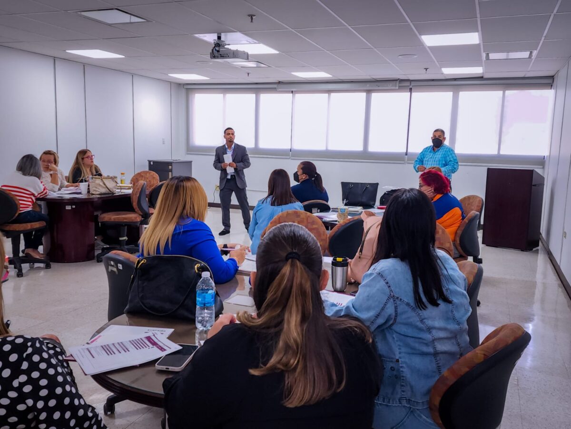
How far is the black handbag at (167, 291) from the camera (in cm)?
187.8
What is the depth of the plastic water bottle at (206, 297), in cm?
184.1
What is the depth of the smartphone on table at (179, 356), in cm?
153.7
